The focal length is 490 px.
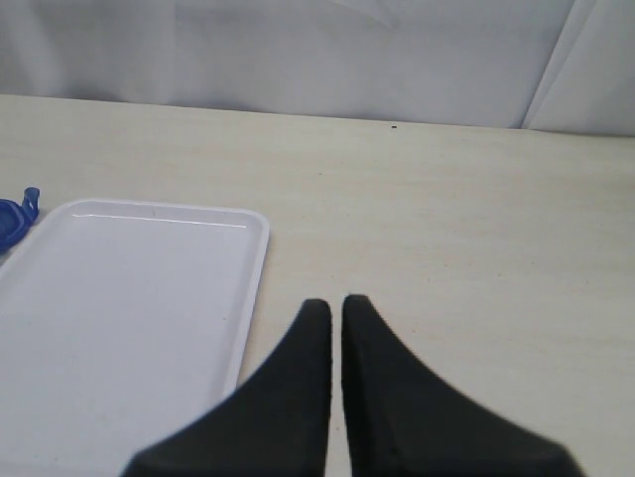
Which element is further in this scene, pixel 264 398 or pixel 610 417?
pixel 610 417

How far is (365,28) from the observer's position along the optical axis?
58.3 centimetres

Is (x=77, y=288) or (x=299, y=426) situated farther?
(x=77, y=288)

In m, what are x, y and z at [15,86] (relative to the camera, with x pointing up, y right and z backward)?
(0.182, -0.416, -0.683)

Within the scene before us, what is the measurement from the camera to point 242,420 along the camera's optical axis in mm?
64

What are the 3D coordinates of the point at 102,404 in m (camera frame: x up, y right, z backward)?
(-0.116, -0.133, -0.307)

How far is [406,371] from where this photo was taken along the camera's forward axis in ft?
0.262

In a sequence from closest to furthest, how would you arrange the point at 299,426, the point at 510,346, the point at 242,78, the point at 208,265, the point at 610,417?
the point at 299,426 → the point at 610,417 → the point at 510,346 → the point at 208,265 → the point at 242,78

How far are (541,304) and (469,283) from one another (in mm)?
56

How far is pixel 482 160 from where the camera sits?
592 millimetres

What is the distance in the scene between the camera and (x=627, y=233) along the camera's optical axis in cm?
48.2

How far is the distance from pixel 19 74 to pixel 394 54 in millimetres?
502

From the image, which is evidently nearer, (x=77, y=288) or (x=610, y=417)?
(x=610, y=417)

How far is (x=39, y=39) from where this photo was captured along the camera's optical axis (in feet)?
2.079

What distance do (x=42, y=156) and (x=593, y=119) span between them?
2.180ft

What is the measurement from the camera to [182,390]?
31.7 cm

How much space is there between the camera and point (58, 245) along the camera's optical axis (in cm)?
42.3

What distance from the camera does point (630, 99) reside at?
606 mm

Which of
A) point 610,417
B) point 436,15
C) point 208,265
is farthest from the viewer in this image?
point 436,15

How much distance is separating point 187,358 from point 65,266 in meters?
0.145

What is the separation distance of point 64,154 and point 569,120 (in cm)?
61.3

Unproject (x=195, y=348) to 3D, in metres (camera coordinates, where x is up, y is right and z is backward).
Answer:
(-0.091, -0.084, -0.344)

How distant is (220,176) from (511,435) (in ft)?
1.624
